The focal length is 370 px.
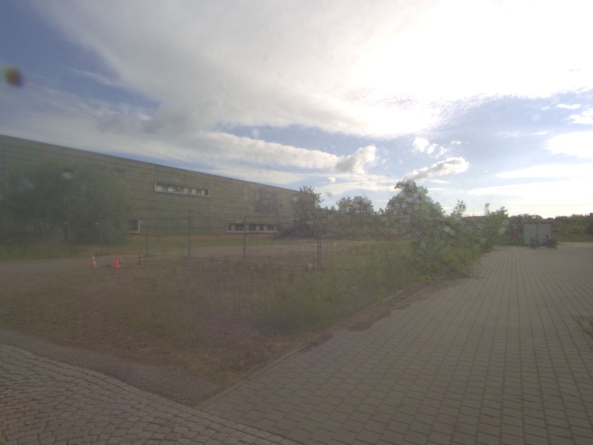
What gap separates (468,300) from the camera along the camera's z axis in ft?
26.7

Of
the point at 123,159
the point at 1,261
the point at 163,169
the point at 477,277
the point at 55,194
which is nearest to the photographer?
the point at 477,277

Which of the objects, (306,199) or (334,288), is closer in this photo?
(334,288)

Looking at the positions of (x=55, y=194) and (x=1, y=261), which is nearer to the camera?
(x=1, y=261)

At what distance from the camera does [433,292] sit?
9085 millimetres

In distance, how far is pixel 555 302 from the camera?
7.81 m

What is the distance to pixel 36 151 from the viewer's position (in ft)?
130

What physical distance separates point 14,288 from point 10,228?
1877cm

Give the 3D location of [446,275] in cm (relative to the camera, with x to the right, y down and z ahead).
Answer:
(464, 157, 1152)

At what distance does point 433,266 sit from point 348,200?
67911mm

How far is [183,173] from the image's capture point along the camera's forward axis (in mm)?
57156

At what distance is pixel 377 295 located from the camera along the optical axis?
26.1 feet

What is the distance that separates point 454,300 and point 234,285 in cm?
553

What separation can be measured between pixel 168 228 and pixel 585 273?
50.7m

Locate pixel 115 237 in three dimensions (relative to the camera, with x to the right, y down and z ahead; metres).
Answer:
(-13.95, 1.12, 29.01)

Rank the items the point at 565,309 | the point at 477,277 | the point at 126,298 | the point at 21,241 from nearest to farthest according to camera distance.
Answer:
the point at 565,309
the point at 126,298
the point at 477,277
the point at 21,241

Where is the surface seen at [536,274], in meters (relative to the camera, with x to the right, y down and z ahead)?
(8.10, 1.69, 12.60)

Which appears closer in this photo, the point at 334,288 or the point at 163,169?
the point at 334,288

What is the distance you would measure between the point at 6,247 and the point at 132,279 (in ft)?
53.5

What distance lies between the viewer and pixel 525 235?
126 feet

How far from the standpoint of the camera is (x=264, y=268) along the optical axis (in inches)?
522

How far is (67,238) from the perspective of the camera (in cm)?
2414

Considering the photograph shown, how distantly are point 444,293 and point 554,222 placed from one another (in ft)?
117
